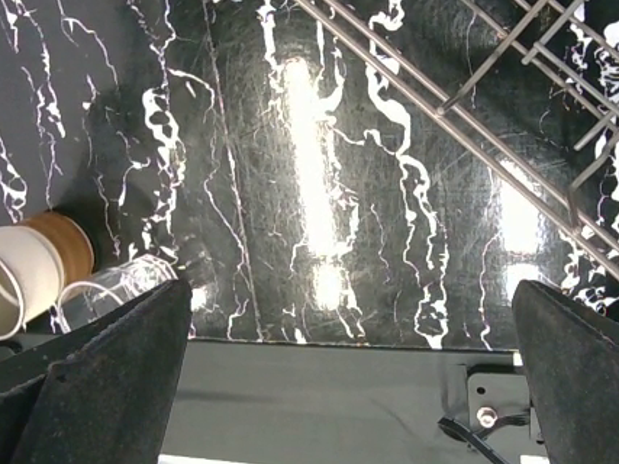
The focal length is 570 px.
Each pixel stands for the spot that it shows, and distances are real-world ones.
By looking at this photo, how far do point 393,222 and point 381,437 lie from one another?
0.179 metres

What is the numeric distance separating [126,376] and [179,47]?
0.329 meters

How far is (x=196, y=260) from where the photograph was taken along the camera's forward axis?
0.454 m

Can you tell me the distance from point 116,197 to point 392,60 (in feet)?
0.800

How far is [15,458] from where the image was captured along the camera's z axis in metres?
0.078

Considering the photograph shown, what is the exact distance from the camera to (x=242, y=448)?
502 millimetres

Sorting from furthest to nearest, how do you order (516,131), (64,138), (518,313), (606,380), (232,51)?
(64,138) > (232,51) > (516,131) > (518,313) > (606,380)

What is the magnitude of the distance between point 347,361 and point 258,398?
90 mm

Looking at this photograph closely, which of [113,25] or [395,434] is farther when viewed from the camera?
[395,434]

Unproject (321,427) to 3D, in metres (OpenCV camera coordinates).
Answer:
(0.010, 0.159, 0.465)

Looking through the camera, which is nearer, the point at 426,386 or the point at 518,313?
the point at 518,313

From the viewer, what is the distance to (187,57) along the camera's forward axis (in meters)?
0.398

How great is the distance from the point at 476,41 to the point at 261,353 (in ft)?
0.932

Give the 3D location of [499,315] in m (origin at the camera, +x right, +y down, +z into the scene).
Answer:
(0.131, 0.058, 0.384)

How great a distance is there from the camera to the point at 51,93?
44.6 centimetres

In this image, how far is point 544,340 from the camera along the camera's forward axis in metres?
0.122

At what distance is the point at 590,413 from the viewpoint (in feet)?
0.321

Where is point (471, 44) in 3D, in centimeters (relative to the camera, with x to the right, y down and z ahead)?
(9.7, -11.3, 33.1)

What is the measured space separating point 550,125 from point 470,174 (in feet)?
0.187

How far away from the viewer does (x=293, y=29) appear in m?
0.366

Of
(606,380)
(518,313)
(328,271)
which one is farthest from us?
(328,271)

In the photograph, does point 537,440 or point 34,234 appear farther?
point 34,234

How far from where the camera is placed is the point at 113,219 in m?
0.467
